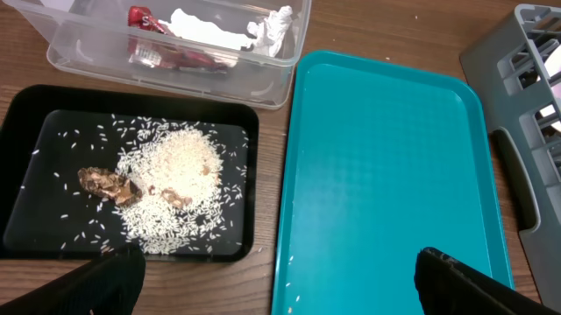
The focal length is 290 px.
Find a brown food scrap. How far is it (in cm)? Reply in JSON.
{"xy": [102, 183], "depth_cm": 30.3}
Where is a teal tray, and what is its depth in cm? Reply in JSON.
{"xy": [390, 192], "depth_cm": 38.4}
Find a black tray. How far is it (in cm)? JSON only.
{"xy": [51, 109], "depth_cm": 34.1}
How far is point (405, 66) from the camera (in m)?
0.45
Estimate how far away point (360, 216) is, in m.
0.36
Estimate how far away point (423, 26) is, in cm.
51.7
